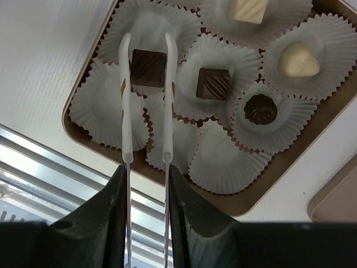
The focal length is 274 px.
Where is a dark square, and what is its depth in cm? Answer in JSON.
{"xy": [147, 66], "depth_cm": 18.5}
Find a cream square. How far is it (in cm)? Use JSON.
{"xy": [249, 2], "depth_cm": 21.1}
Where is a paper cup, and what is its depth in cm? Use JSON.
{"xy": [150, 22], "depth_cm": 23.0}
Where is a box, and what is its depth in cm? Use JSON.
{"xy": [245, 206], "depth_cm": 24.9}
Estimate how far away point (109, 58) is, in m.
0.23
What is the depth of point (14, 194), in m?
0.31
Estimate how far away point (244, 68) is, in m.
0.23
